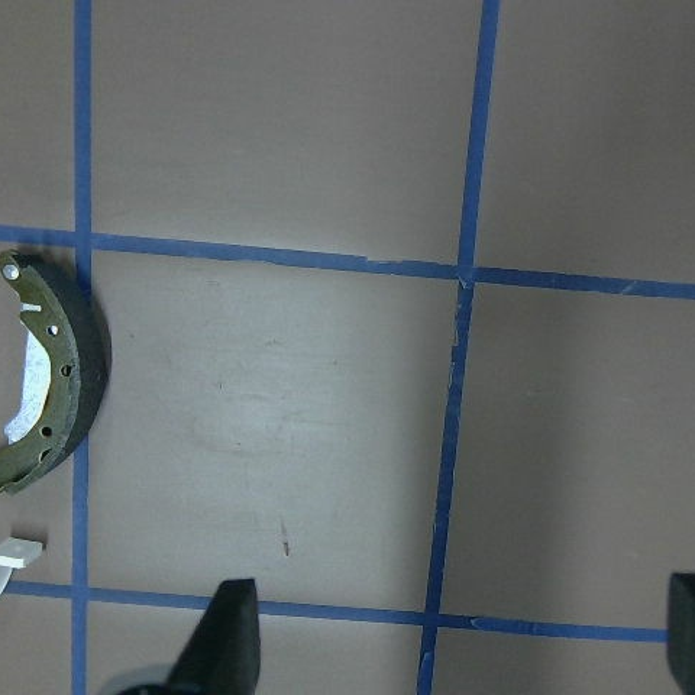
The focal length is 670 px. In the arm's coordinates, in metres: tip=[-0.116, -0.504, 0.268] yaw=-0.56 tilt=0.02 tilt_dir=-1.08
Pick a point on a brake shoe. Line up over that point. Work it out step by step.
Brake shoe: pixel (57, 369)
Spot straight below the gripper: (419, 385)
Offset right in the picture ≈ -0.223 m
Offset up in the picture ≈ 0.017 m
Picture right, in the arm's axes = (cos(yaw), sin(yaw)) = (cos(-0.56), sin(-0.56)) = (0.847, -0.531)
Picture up, in the arm's axes = (-sin(yaw), cos(yaw)) = (0.531, 0.847)
Move = offset right · picture right + offset up · picture up = -0.223 · (0.847, -0.531) + 0.017 · (0.531, 0.847) = (-0.180, 0.133) m
Target = tip + move = (-0.116, -0.504) + (-0.180, 0.133) = (-0.296, -0.371) m
Distance to move = √((-0.180)² + 0.133²) = 0.224 m
Already lined up (within 0.02 m)? 0.224 ≥ 0.02, so no
